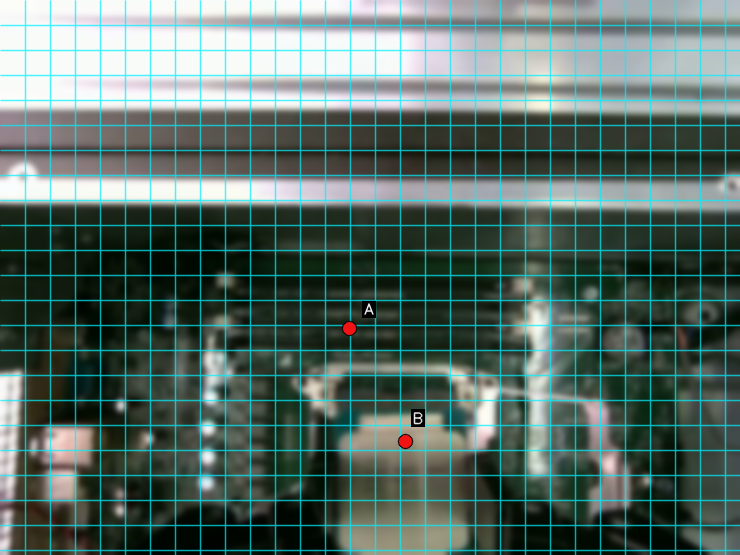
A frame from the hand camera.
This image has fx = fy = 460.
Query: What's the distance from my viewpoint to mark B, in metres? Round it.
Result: About 0.15m.
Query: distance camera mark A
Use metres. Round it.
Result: About 0.23m.
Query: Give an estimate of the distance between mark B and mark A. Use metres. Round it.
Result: About 0.09m.
